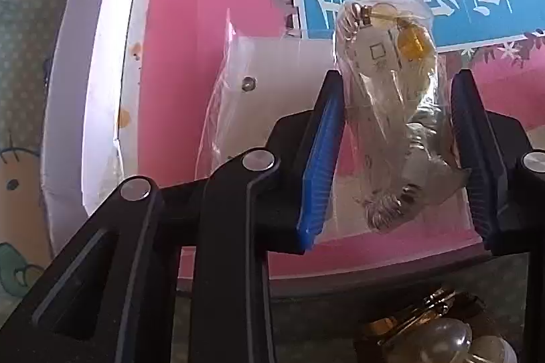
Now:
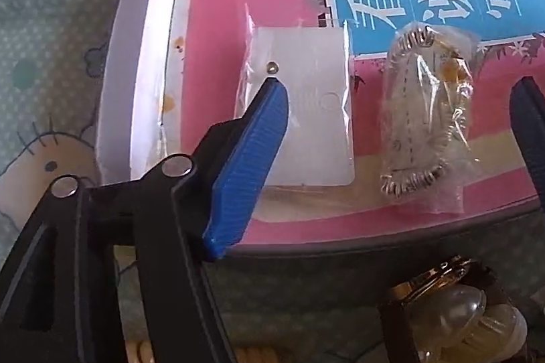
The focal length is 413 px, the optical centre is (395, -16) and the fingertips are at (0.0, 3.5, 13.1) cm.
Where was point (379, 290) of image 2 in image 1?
[353, 323]
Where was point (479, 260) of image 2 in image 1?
[465, 289]
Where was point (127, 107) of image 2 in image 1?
[76, 123]
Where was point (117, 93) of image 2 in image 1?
[64, 108]
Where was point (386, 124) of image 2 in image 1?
[356, 137]
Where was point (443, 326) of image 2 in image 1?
[424, 361]
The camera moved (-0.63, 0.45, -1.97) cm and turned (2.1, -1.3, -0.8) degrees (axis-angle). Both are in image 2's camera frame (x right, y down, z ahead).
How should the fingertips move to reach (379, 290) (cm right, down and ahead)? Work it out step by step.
Match in image 1: (353, 323)
Lens distortion: too large to triangulate
Depth by eye ≈ 11.5 cm
Right of the camera ≈ -0.6 cm
Down from the camera ≈ 10.6 cm
From the fingertips = (right, down, depth) − fingertips = (-0.6, 10.6, 11.5) − (0.0, 3.5, 13.1) = (-0.6, 7.1, -1.6) cm
Is that point where the fingertips would close? no
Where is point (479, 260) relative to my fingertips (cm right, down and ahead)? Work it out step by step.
Match in image 1: (465, 289)
Lens distortion: too large to triangulate
Depth by eye ≈ 12.8 cm
Right of the camera ≈ 3.1 cm
Down from the camera ≈ 10.4 cm
From the fingertips = (right, down, depth) − fingertips = (3.1, 10.4, 12.8) − (0.0, 3.5, 13.1) = (3.1, 6.9, -0.3) cm
Is that point where the fingertips would close? no
